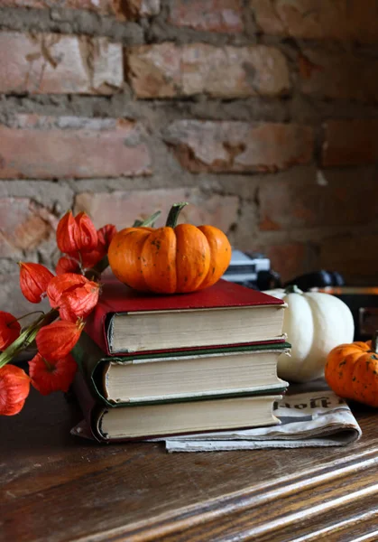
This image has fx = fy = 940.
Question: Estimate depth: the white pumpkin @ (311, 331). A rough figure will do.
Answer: 79 centimeters

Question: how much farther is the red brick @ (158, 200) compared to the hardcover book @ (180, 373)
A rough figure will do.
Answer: 34 centimeters

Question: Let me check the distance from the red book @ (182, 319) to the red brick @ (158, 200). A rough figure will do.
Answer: 37 centimeters

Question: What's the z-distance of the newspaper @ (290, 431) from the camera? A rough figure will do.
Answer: 69 centimeters

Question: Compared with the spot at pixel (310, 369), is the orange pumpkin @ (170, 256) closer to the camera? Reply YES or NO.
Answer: YES

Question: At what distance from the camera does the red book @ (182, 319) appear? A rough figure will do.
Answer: 67 centimeters

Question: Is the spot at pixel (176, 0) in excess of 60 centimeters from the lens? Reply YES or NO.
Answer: YES

